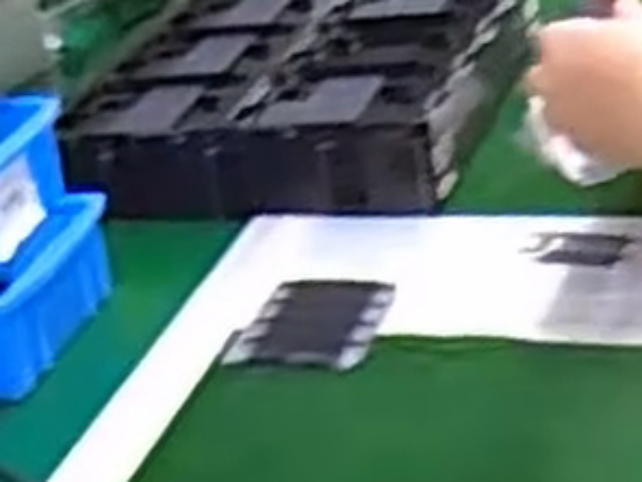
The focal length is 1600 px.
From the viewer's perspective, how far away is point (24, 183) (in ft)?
2.914

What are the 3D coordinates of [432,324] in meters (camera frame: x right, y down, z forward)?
(0.060, 0.045, 0.864)

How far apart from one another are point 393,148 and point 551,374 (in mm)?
245

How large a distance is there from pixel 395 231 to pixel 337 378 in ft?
0.549

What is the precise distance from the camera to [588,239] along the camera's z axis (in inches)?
36.00

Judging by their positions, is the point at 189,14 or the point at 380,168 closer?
the point at 380,168

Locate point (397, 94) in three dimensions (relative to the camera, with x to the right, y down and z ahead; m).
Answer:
(0.050, -0.096, 1.062)

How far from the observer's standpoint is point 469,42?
3.668ft

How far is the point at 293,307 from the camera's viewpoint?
890 mm

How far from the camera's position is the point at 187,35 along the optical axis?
124.7 cm

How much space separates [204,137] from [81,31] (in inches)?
16.75

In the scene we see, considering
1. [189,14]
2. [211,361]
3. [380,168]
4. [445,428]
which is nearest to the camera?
[445,428]

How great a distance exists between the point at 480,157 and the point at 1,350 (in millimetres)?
392

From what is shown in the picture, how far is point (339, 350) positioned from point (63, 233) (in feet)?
0.580

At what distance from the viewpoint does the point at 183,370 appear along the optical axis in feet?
2.785

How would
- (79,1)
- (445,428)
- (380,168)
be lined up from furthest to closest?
(79,1) → (380,168) → (445,428)

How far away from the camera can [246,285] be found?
925 mm

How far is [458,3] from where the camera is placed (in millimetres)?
1199

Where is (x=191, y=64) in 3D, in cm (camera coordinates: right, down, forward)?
(-9.4, -12.8, 117.0)

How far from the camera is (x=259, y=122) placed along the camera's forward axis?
3.402 feet

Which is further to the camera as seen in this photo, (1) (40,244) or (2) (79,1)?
(2) (79,1)

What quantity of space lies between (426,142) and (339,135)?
0.054 metres
